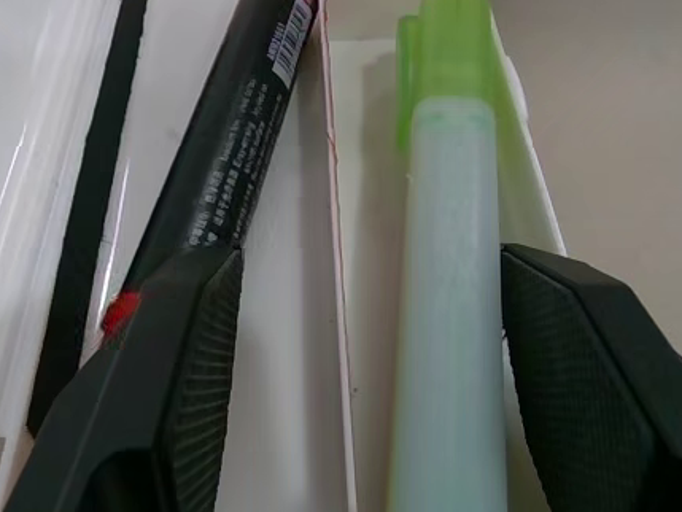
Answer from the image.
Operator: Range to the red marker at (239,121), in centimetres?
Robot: 11.9
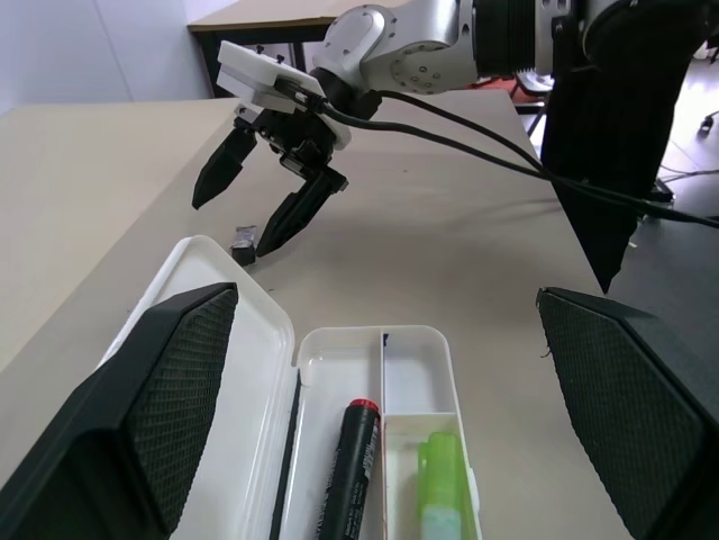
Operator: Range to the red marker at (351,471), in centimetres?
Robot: 20.0
